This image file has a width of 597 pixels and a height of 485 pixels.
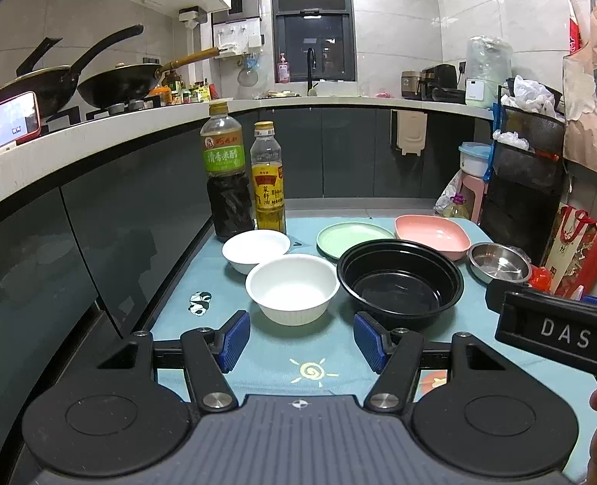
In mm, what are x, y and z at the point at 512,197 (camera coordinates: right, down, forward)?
(901, -198, 948)

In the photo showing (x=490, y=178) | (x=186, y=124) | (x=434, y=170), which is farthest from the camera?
(x=434, y=170)

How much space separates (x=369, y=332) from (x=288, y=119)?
69.32 inches

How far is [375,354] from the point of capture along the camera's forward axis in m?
0.101

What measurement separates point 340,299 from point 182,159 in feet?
1.823

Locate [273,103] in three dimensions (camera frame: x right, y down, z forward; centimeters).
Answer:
(-15.3, -86.5, 161.9)

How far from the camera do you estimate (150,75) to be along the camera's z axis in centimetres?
71.5

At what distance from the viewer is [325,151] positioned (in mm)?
1761

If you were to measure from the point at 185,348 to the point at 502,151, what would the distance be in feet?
3.981

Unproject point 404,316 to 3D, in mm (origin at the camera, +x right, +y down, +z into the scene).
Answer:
(115, 80, 287)

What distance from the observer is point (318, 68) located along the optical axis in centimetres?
201.1

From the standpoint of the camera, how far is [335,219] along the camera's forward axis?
0.611 m

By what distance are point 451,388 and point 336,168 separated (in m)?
1.844

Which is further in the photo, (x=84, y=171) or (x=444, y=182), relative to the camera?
(x=444, y=182)

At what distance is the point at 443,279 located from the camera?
364 mm

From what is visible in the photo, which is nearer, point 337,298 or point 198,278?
point 337,298

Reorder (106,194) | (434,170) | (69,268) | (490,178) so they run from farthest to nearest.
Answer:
(434,170) → (490,178) → (106,194) → (69,268)

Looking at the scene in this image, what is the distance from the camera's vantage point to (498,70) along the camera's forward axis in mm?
953

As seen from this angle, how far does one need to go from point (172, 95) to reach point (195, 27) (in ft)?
2.586

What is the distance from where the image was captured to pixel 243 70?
186.9cm

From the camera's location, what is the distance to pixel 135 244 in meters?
0.488

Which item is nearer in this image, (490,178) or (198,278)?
(198,278)

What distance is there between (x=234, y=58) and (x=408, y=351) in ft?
7.941
